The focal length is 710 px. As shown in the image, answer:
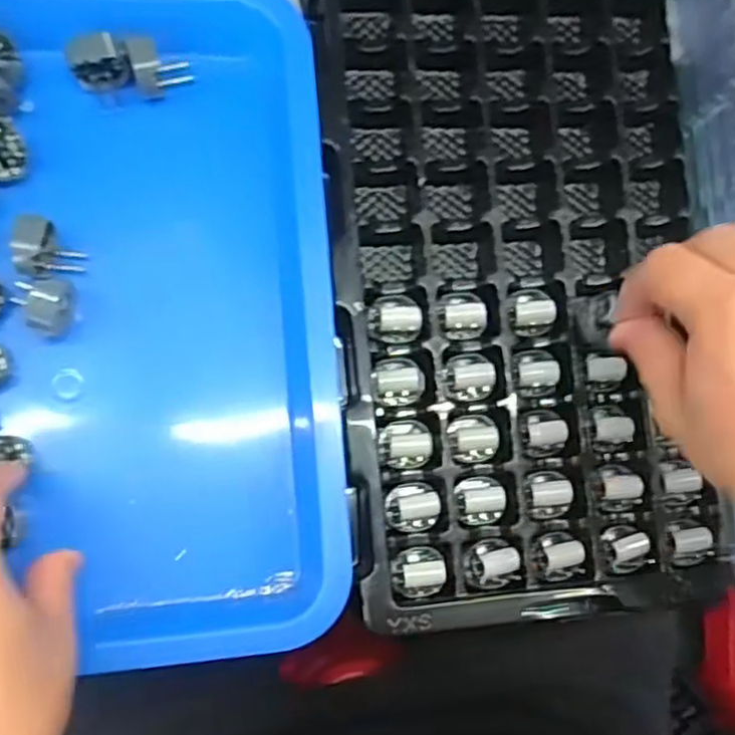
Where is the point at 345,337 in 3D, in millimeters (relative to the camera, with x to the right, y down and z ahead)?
(-9, -12, 360)

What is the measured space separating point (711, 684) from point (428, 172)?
0.981 metres

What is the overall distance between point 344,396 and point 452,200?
0.136 metres

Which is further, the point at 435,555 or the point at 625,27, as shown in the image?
the point at 625,27

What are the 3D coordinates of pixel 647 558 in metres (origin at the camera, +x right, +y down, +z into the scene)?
(0.151, 0.104, 0.364)

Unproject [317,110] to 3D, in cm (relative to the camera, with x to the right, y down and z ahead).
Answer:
(-2.3, -12.4, 37.6)

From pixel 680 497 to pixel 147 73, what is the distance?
0.348 m

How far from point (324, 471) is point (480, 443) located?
3.37 inches

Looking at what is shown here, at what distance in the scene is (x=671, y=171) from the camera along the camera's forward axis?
0.406 metres

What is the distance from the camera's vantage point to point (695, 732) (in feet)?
3.357

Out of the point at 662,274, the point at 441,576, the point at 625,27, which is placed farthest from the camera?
the point at 625,27

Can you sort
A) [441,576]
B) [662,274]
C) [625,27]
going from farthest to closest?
1. [625,27]
2. [441,576]
3. [662,274]

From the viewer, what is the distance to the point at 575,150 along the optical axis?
0.426m

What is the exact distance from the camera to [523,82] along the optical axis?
0.426m

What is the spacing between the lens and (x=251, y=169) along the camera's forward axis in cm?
40.5

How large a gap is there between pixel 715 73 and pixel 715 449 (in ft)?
0.767

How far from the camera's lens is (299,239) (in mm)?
365

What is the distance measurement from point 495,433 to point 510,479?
2.6cm

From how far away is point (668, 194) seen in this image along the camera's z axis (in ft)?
1.349

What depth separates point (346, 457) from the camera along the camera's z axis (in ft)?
1.138

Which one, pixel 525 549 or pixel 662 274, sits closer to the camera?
pixel 662 274

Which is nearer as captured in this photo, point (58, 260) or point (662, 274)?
point (662, 274)

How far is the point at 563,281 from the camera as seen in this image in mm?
382
